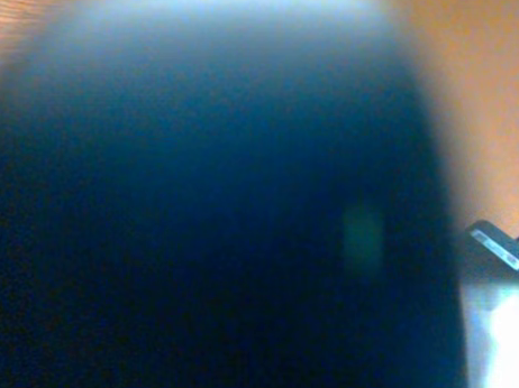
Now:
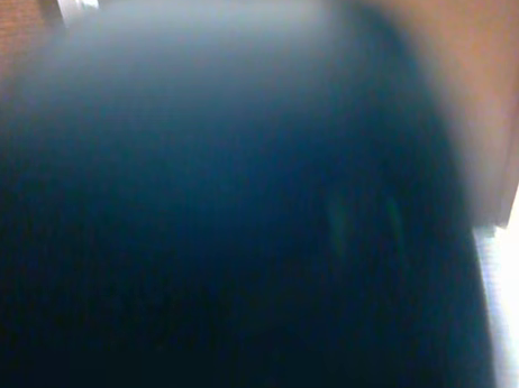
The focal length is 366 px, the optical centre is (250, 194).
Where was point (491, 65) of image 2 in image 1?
out of view
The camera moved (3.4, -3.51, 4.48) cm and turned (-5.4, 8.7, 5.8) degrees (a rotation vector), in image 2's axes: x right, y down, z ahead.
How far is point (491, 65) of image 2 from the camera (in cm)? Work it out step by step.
In image 1: out of view, so can't triangulate
Depth by eye ≈ 74.0 cm
